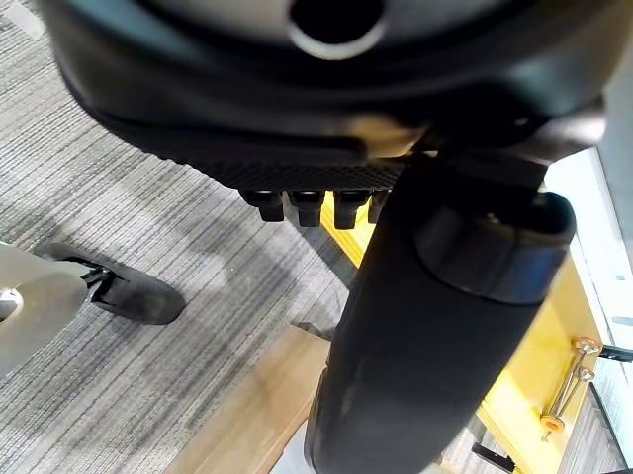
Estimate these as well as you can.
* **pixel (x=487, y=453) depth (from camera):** 89.5 cm
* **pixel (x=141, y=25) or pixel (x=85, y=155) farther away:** Pixel (x=85, y=155)
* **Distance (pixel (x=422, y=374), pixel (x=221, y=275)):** 51.1 cm
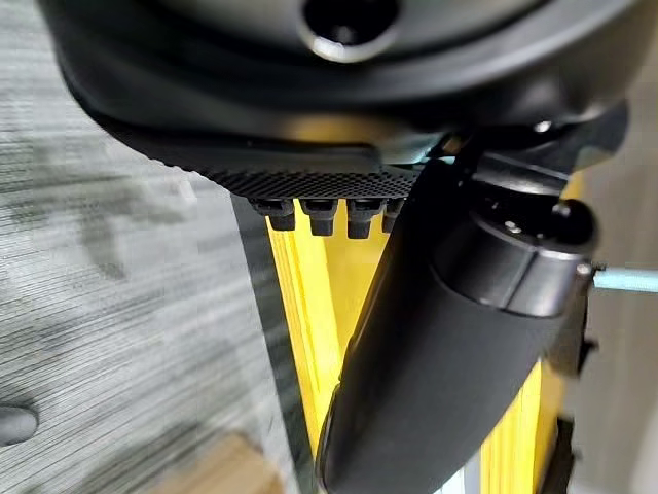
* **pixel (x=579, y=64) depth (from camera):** 4.2 cm
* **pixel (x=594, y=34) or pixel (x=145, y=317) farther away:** Pixel (x=145, y=317)
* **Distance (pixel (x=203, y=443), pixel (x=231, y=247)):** 45.2 cm
